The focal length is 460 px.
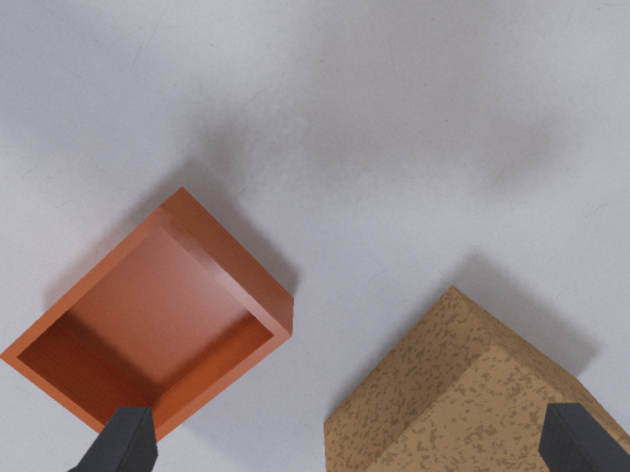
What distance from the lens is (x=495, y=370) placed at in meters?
0.184

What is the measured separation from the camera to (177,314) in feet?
0.759

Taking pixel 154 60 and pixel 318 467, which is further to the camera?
pixel 318 467

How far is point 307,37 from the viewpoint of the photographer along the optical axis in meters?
0.194

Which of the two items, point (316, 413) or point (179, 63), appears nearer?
point (179, 63)

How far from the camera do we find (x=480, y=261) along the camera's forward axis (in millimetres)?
229

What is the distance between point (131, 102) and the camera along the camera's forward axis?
20.1 centimetres

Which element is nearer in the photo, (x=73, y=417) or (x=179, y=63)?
(x=179, y=63)

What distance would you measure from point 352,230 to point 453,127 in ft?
0.217

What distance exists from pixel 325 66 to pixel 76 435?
23.9 cm

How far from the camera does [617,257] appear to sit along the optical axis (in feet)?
0.755

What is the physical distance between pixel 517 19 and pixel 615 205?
101mm

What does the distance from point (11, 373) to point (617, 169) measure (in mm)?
322

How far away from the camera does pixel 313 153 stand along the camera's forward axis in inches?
8.27

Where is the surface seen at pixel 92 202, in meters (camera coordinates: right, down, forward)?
(-0.104, -0.016, 0.215)

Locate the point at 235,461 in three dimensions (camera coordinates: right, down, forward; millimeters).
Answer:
(-46, 131, 266)

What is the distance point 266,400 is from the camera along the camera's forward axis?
0.829 feet

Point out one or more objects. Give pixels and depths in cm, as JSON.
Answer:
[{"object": "box", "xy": [455, 400], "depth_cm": 18.8}, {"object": "tray", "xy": [158, 322], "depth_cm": 23.3}]
